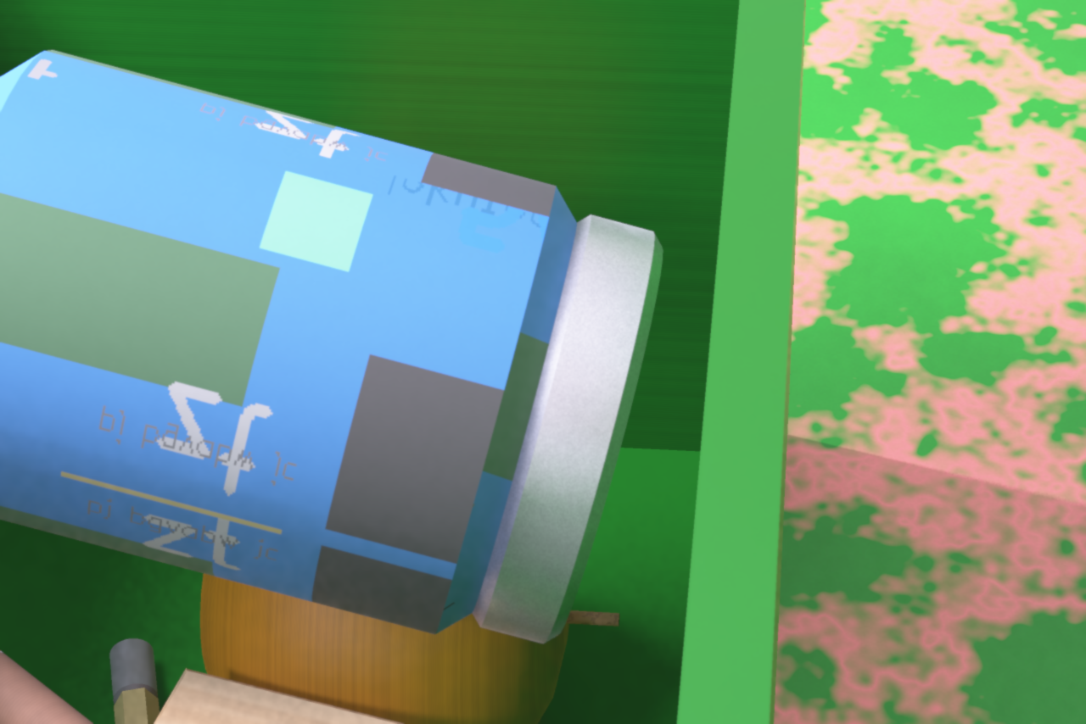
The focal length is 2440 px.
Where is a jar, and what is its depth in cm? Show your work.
Location: (306, 352)
Edge pixels: (226, 578), (345, 129)
Apparent size = sqrt((345 - 226)**2 + (578 - 129)**2) = 465 px
Real size ~ 7.6 cm
Depth = focal length * real size / apparent size = 2440 * 7.6 / 465 = 39.9 cm
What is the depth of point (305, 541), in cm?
38.7
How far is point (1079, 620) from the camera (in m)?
0.527
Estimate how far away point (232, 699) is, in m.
0.437
